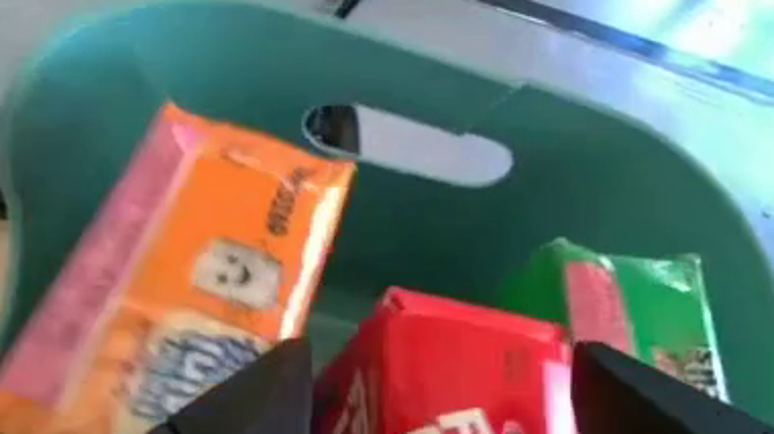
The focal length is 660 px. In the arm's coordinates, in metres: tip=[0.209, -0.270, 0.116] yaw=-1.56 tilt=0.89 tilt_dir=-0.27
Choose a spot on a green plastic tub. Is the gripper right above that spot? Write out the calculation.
Green plastic tub: pixel (149, 45)
Going straight down, the gripper lands at: (450, 369)
Offset right in the picture ≈ -0.059 m
Offset up in the picture ≈ 0.072 m
Picture right, in the arm's axes = (cos(yaw), sin(yaw)) = (cos(-1.56), sin(-1.56)) = (0.011, -1.000)
Picture up, in the arm's axes = (-sin(yaw), cos(yaw)) = (1.000, 0.011)
Move = offset right × picture right + offset up × picture up = -0.059 × (0.011, -1.000) + 0.072 × (1.000, 0.011) = (0.071, 0.060) m
Goal = tip + move = (0.209, -0.270) + (0.071, 0.060) = (0.280, -0.210) m
Distance to move = √(0.071² + 0.060²) = 0.093 m
Lined up (within 0.02 m)? 0.093 ≥ 0.02, so no
